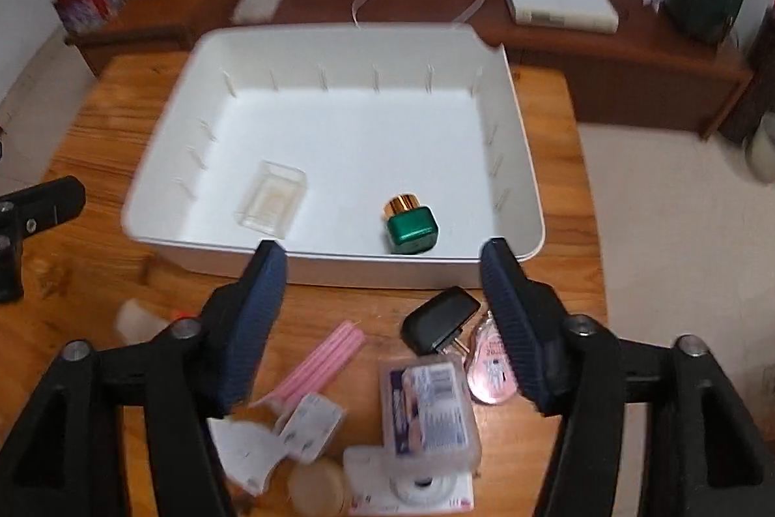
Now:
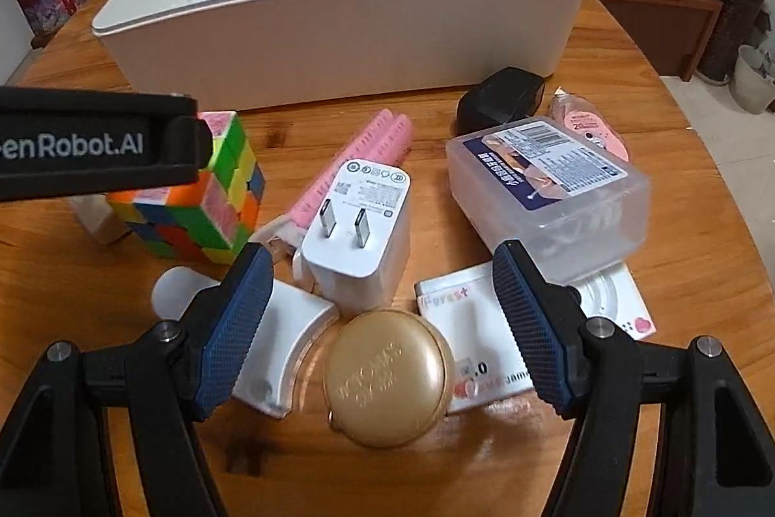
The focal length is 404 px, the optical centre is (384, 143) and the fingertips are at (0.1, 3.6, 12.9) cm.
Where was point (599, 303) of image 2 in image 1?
[440, 488]
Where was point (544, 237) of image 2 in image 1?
[402, 469]
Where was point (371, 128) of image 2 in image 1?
[334, 336]
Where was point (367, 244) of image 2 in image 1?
[311, 447]
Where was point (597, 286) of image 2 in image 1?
[443, 480]
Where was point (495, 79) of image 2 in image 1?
[440, 303]
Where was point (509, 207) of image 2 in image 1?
[392, 445]
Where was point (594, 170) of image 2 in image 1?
[450, 435]
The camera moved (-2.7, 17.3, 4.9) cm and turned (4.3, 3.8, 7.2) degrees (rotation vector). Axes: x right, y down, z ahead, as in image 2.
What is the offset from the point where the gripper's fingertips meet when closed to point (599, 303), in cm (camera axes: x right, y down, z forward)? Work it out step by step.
Same point in image 1: (440, 488)
Lens distortion: too large to triangulate
Estimated depth ≈ 12.7 cm
Right of the camera ≈ 8.1 cm
Down from the camera ≈ 6.0 cm
Offset = (right, down, depth) − fingertips = (8.1, 6.0, 12.7) − (0.1, 3.6, 12.9) = (8.0, 2.4, -0.2) cm
Between the fingers? no
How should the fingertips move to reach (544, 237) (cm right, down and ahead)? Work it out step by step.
Same point in image 1: (402, 469)
Lens distortion: too large to triangulate
Estimated depth ≈ 11.9 cm
Right of the camera ≈ 5.1 cm
Down from the camera ≈ 3.0 cm
Offset = (right, down, depth) − fingertips = (5.1, 3.0, 11.9) − (0.1, 3.6, 12.9) = (5.0, -0.6, -1.0) cm
Between the fingers? maybe
